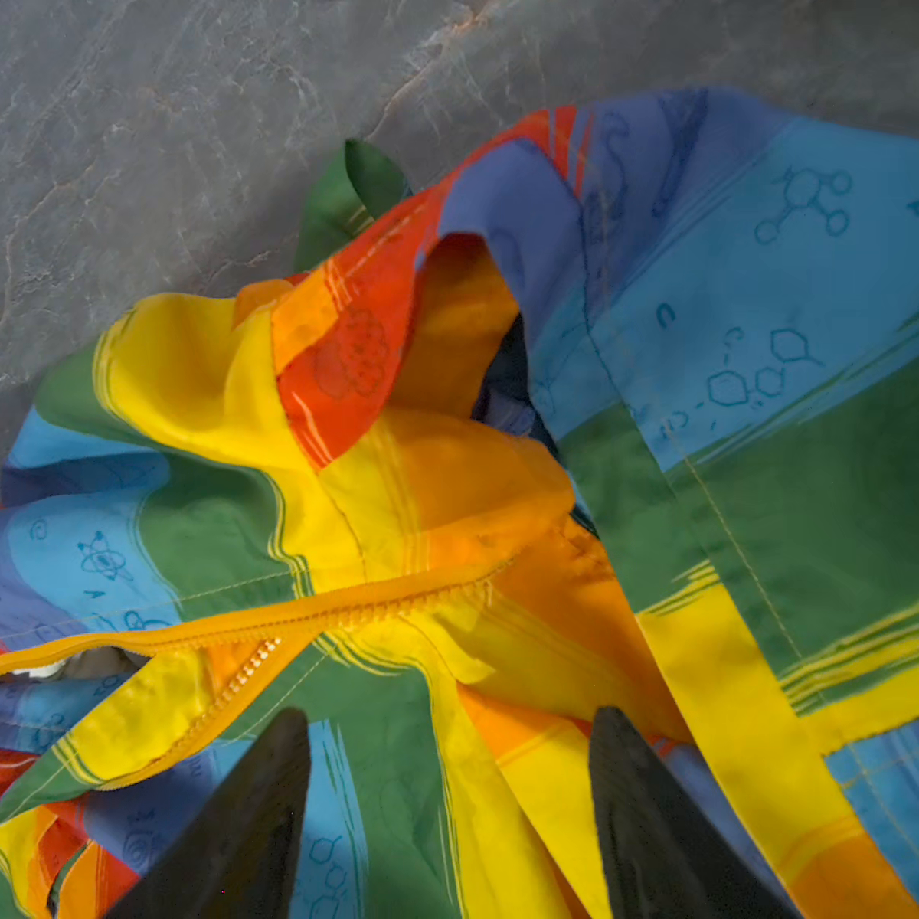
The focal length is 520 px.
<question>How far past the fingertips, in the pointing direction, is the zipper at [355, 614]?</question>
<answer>5.1cm</answer>
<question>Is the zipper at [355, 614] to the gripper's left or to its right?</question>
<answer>Left</answer>
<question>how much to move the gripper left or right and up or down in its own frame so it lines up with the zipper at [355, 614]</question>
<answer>Left by 2.5cm and down by 2.1cm</answer>
